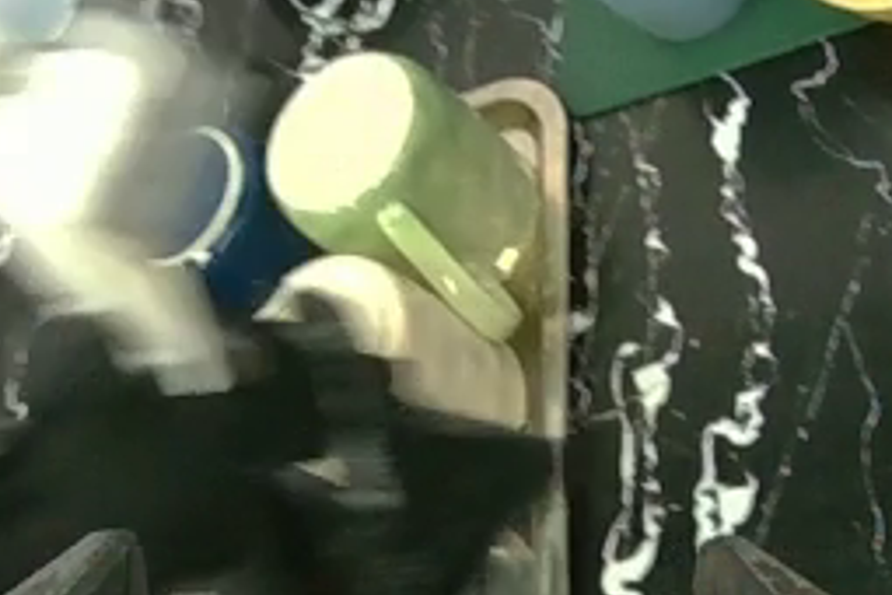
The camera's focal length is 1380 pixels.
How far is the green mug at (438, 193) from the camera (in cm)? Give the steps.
True size ≈ 12.0 cm
Endpoints: (282, 112), (536, 245)
Size in pixels = √((536 − 282)² + (245 − 112)²) = 287 px
Distance = focal length × true size ÷ size in pixels = 1380 × 12.0 ÷ 287 = 57.7 cm
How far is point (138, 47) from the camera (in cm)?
27.2
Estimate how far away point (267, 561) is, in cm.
31.1
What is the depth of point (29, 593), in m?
0.127
